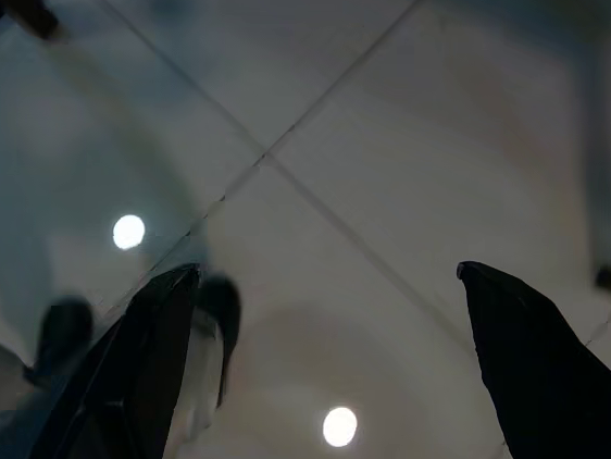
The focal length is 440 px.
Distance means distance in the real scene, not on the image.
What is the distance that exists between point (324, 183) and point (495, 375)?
51.7 cm

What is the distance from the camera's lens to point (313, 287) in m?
0.598

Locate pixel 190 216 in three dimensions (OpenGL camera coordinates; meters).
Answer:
(-0.157, 0.017, -0.600)

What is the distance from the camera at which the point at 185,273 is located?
0.342 ft

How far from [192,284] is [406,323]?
51.6 cm

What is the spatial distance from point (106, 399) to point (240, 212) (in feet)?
1.781

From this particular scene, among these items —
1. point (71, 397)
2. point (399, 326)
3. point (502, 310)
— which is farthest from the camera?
point (399, 326)

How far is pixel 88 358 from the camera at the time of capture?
0.074 metres

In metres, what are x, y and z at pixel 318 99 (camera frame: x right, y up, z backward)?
(0.017, 0.180, -0.606)

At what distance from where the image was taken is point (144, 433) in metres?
0.076

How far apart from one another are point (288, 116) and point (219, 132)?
0.325 feet

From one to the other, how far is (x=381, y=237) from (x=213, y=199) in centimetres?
23.3

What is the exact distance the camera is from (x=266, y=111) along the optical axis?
2.008 feet

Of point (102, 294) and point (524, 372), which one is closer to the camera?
point (524, 372)

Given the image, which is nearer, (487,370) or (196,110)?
(487,370)

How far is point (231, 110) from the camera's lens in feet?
2.018

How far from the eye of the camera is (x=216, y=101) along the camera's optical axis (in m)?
0.617

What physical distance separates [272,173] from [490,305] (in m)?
0.516

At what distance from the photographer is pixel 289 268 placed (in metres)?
0.602

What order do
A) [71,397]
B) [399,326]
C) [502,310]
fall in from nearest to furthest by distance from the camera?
[71,397]
[502,310]
[399,326]

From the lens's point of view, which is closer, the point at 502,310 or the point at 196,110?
the point at 502,310

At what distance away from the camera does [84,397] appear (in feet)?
0.223

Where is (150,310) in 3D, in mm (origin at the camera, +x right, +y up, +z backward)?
(-30, -16, -86)
